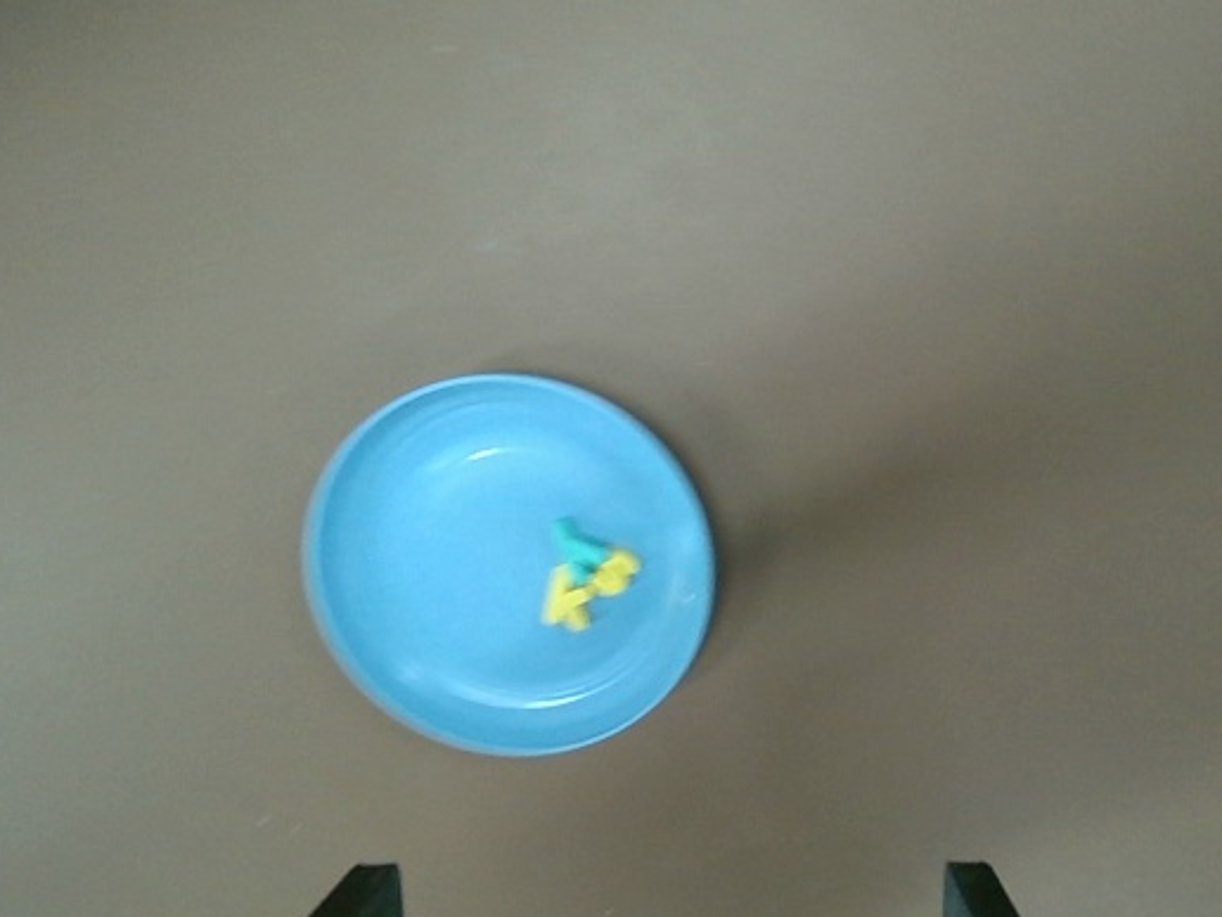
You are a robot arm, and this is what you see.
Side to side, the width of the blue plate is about 20.0 centimetres.
